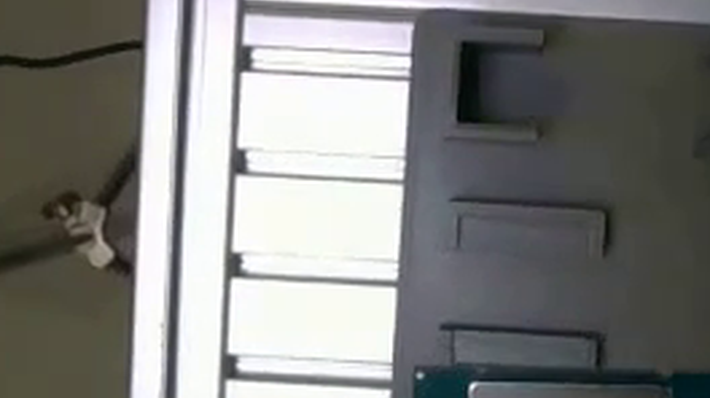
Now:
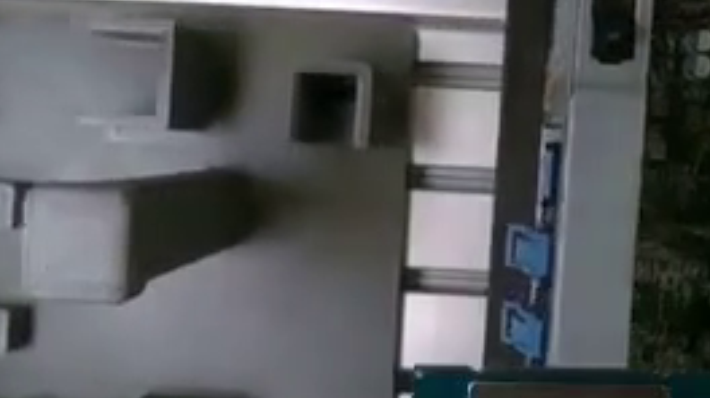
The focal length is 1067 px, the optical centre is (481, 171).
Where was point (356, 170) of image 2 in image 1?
out of view
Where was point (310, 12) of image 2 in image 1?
out of view
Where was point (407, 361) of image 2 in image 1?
out of view
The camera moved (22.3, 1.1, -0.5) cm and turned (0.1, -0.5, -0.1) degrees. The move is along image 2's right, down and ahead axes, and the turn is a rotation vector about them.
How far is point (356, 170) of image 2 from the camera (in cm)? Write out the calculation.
Same point in image 1: out of view, so can't triangulate
Depth ≈ 40.4 cm
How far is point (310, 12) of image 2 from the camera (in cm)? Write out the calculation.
Same point in image 1: out of view, so can't triangulate
Depth ≈ 40.4 cm
